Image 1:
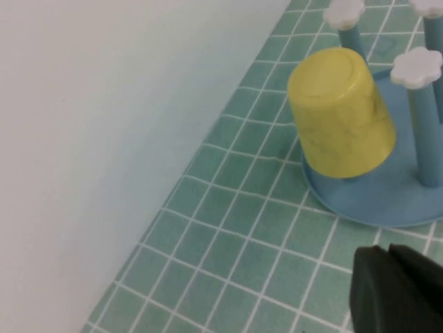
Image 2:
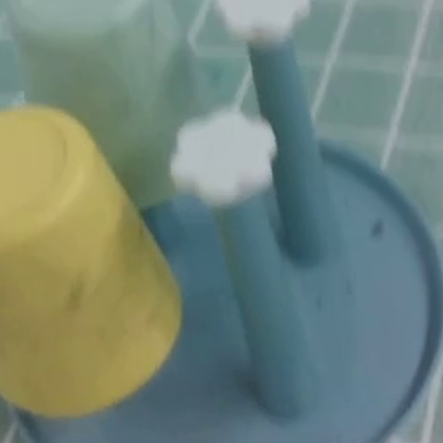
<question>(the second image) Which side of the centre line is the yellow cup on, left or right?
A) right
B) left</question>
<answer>B</answer>
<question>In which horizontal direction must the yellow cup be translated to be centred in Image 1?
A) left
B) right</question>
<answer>A</answer>
